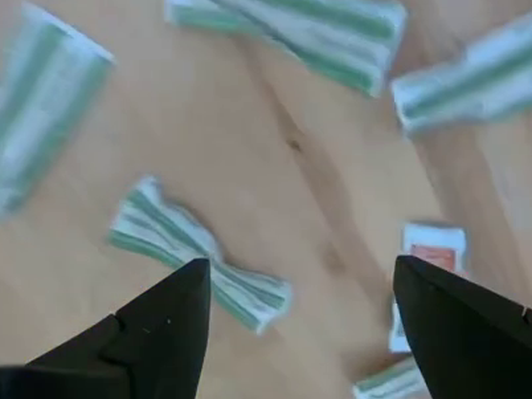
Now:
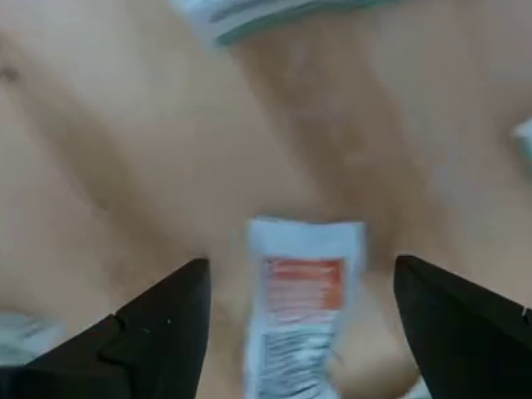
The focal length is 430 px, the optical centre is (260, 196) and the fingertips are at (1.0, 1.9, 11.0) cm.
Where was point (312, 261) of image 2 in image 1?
[438, 249]
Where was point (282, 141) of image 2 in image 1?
[431, 184]
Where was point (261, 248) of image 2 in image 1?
[411, 240]
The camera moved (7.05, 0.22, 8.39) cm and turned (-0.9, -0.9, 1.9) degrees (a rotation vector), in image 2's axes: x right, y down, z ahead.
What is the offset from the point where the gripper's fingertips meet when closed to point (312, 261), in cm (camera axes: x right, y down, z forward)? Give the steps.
Match in image 1: (438, 249)
Lens distortion: small
With the camera's turn undone = (438, 249) rotated by (0.9, 0.9, -1.9) degrees = (447, 236)
Shift in x = 447 − 312 = 135 px
Pixels from centre = 447 − 260 = 187 px
Depth = (focal length × move right − pixels from centre × move ahead) ÷ shift = (430 × 7.05 − 187 × 8.39) ÷ 135 = (3031.5 − 1568.93) ÷ 135 = 1462.57 ÷ 135 = 10.8 cm
Right of the camera = (x − centre x) × depth ÷ focal length = (312 − 260) × 10.8 ÷ 430 = 1.3 cm
Down from the camera = (y − centre y) × depth ÷ focal length = (261 − 196) × 10.8 ÷ 430 = 1.6 cm
Offset = (right, down, depth) − fingertips = (1.3, 1.6, 10.8) − (1.0, 1.9, 11.0) = (0.3, -0.3, -0.2) cm
Between the fingers? yes
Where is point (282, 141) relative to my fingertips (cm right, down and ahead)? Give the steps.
Match in image 1: (431, 184)
Lens distortion: small
With the camera's turn undone = (431, 184) rotated by (0.9, 0.9, -1.9) degrees = (438, 171)
Shift in x = 438 − 282 = 156 px
Pixels from centre = 438 − 260 = 178 px
Depth = (focal length × move right − pixels from centre × move ahead) ÷ shift = (430 × 7.05 − 178 × 8.39) ÷ 156 = (3031.5 − 1493.42) ÷ 156 = 1538.08 ÷ 156 = 9.9 cm
Right of the camera = (x − centre x) × depth ÷ focal length = (282 − 260) × 9.9 ÷ 430 = 0.5 cm
Down from the camera = (y − centre y) × depth ÷ focal length = (141 − 196) × 9.9 ÷ 430 = -1.3 cm
Offset = (right, down, depth) − fingertips = (0.5, -1.3, 9.9) − (1.0, 1.9, 11.0) = (-0.5, -3.2, -1.1) cm
Between the fingers? no
